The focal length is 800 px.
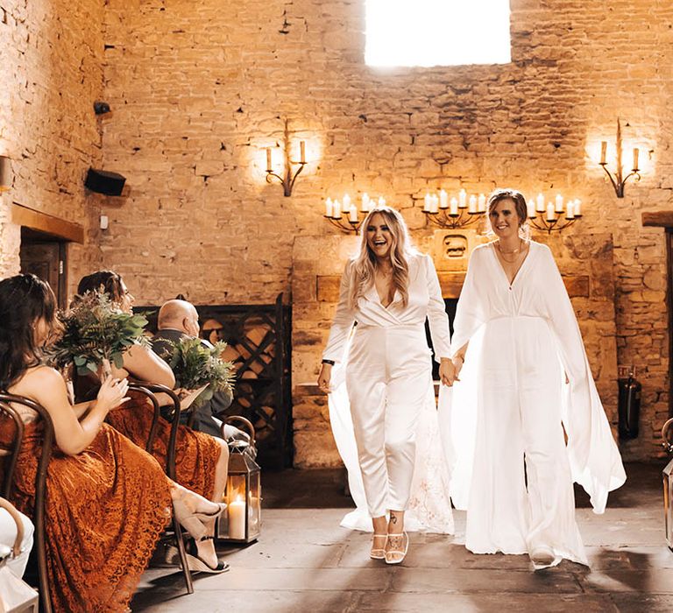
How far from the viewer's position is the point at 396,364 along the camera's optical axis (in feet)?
12.6

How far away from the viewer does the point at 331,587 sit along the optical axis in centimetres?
331

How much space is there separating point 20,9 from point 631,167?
554 cm

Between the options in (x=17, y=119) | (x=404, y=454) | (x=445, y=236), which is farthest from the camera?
(x=445, y=236)

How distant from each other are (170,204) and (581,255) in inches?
157

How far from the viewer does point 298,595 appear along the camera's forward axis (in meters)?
3.21

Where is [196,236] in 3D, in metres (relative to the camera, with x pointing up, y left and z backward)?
(0.70, 1.38, -7.90)

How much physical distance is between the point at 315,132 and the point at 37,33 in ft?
8.80

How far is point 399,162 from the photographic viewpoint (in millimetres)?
7855

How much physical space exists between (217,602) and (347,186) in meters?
5.33

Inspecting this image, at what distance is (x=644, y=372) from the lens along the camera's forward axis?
24.7 ft

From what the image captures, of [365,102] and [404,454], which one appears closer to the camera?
[404,454]

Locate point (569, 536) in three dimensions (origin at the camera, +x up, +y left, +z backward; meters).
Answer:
(-1.04, -1.05, -3.62)

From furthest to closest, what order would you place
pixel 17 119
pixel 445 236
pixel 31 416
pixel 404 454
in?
pixel 445 236 > pixel 17 119 > pixel 404 454 > pixel 31 416

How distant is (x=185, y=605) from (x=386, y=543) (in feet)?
3.62

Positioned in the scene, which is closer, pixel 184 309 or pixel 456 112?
pixel 184 309

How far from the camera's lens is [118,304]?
3.45 m

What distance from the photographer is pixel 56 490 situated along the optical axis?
254 cm

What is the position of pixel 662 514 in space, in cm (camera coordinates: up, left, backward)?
(-128, -200, -489)

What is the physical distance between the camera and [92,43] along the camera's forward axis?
774cm

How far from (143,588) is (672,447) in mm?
2368

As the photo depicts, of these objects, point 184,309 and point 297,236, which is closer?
point 184,309

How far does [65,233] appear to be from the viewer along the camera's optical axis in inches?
277
